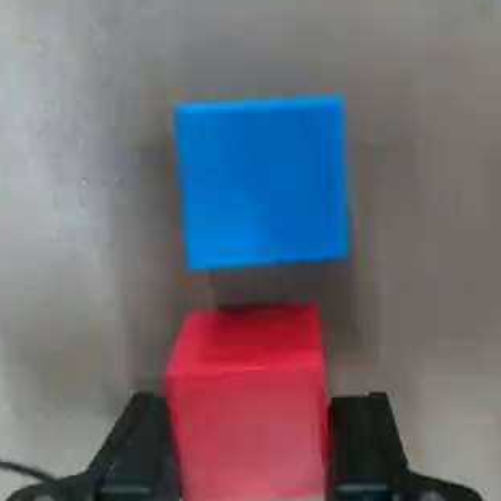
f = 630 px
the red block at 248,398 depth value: 5 inches.
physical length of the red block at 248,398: 2 inches.
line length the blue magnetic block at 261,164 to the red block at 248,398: 2 inches.
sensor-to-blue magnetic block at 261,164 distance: 5 inches.
